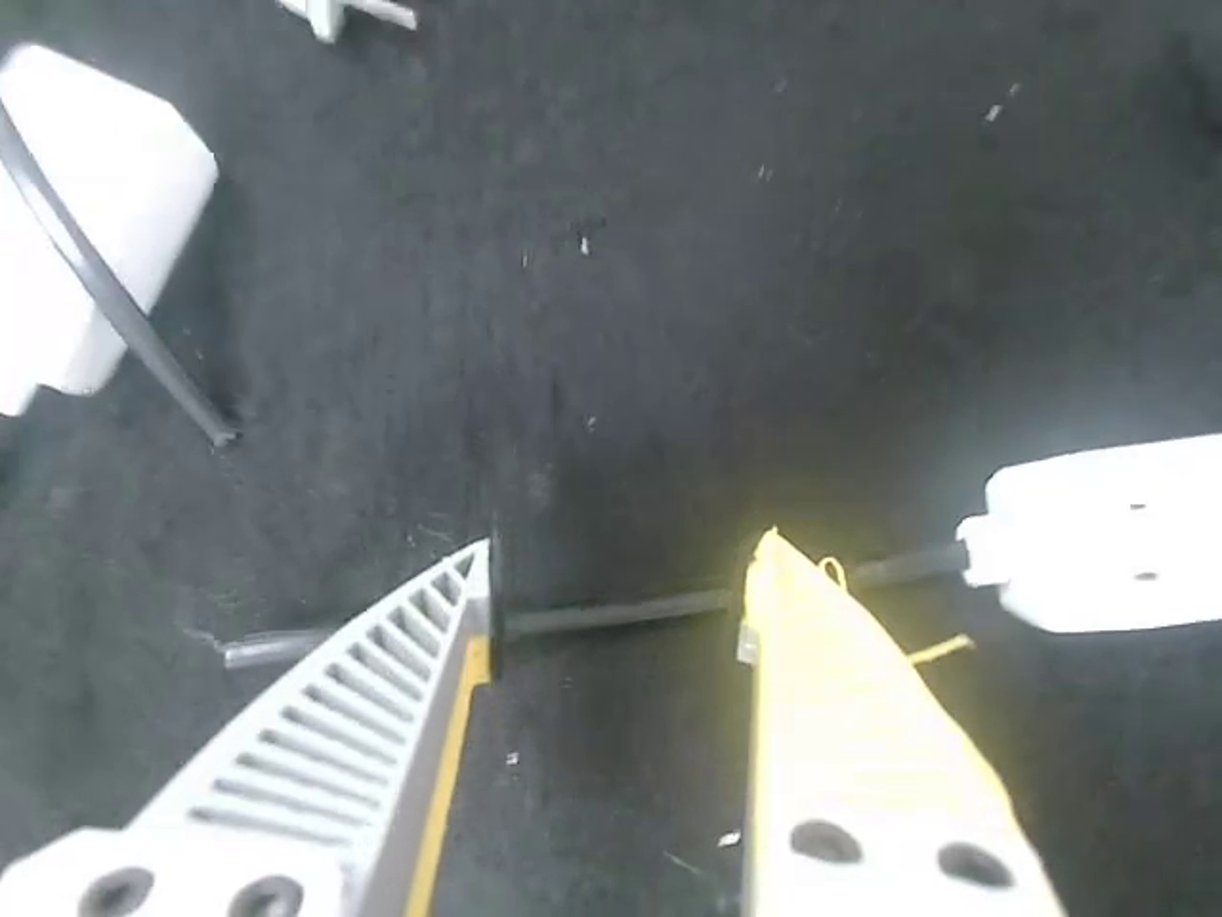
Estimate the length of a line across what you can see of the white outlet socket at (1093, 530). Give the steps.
Actual size: about 3.1 cm
Opposite edges: (1085, 452), (1105, 630)
Apparent size = sqrt((1105 - 1085)^2 + (630 - 452)^2) = 179 px
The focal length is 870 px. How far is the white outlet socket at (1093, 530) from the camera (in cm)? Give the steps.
Depth = focal length * actual size / apparent size = 870 * 3.1 / 179 = 15.1 cm
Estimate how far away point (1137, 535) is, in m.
0.15
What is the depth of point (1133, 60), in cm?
17.8
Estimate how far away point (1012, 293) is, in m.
0.17
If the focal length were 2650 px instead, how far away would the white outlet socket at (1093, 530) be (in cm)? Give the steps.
Depth = focal length * actual size / apparent size = 2650 * 3.1 / 179 = 45.9 cm
